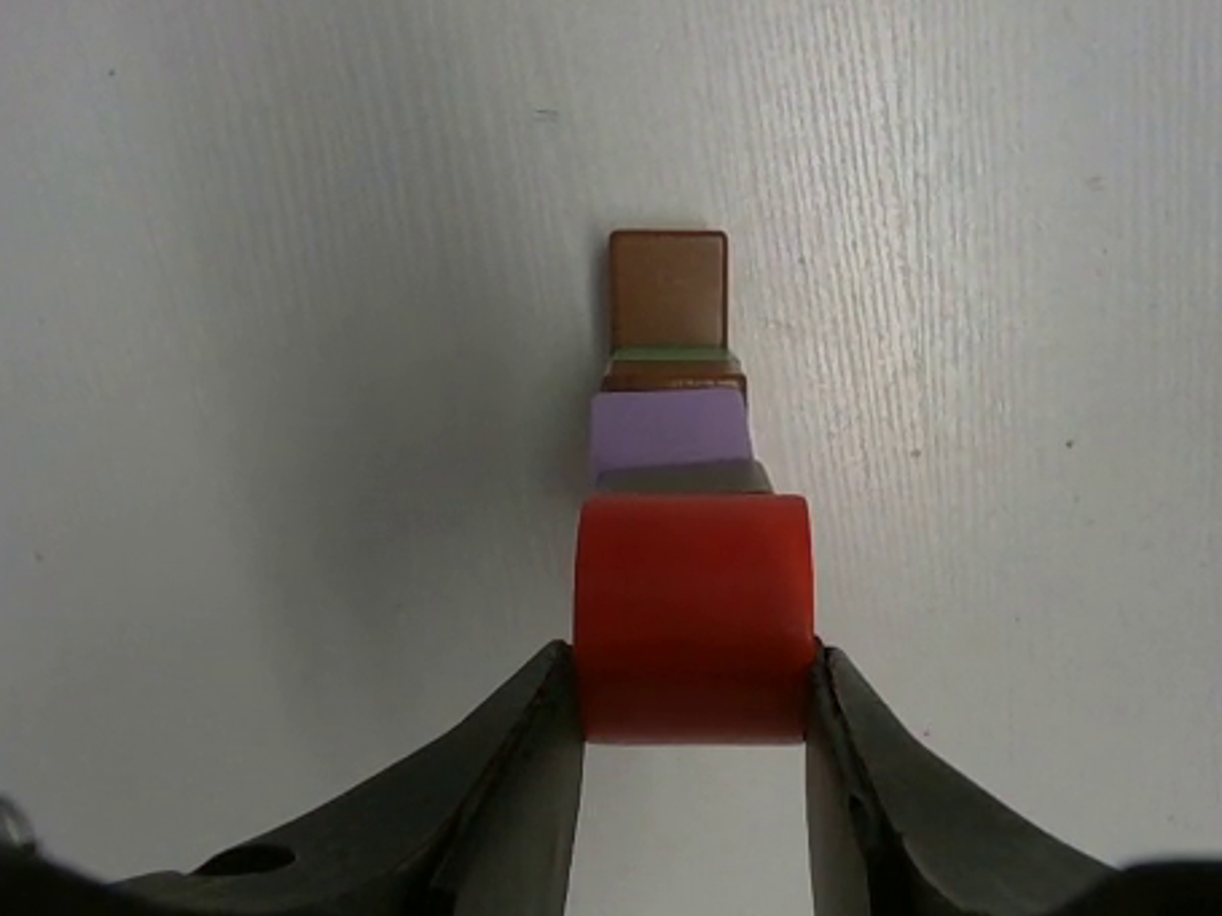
[INFO] Euclidean distance the brown block at (667, 275) to the red block at (696, 646) (millimetres): 164
[INFO] length estimate for the lilac block at (667, 425) (millimetres): 30
[INFO] grip width for the red block at (696, 646) (millimetres): 31
[INFO] depth at the red block at (696, 646) (millimetres): 140
